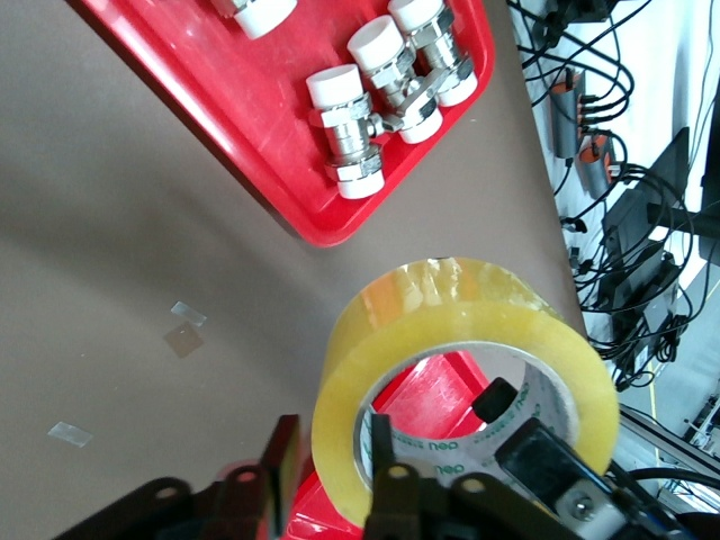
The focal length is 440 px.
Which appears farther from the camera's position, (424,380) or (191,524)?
(424,380)

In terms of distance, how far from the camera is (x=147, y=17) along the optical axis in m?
0.276

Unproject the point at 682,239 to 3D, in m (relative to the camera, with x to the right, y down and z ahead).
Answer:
(0.738, -0.083, 1.000)

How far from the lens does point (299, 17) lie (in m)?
0.330

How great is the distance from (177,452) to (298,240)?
0.242 meters

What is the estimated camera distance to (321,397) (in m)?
0.144

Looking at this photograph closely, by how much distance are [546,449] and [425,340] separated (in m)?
0.066

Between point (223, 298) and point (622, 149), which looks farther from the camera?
point (622, 149)

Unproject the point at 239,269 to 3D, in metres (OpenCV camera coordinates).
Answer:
(-0.111, -0.005, 0.388)

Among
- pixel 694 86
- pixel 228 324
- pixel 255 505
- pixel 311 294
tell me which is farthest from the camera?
pixel 694 86

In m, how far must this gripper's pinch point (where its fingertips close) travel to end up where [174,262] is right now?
0.247

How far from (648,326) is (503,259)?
0.638 metres

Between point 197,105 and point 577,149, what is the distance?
1.700 feet

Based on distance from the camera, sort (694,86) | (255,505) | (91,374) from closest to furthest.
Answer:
(255,505)
(91,374)
(694,86)

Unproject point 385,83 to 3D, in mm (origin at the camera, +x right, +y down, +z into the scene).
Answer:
(18, -156, 354)

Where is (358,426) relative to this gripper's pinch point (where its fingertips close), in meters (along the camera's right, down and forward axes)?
(0.009, -0.010, -0.015)

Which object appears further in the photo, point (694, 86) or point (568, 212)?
point (694, 86)

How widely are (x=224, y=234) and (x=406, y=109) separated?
18.5 centimetres

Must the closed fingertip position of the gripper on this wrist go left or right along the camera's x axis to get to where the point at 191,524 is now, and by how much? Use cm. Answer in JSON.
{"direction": "left", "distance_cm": 3.2}

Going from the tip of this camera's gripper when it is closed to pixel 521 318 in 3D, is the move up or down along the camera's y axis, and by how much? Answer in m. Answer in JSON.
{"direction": "up", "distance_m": 0.049}

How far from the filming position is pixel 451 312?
0.437 feet

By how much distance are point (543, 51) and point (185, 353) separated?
50.6cm

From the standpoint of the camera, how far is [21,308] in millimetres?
302

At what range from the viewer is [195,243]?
1.166 ft

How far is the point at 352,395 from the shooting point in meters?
0.144

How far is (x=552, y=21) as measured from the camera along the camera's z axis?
487 mm

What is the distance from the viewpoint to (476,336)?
13.6 centimetres
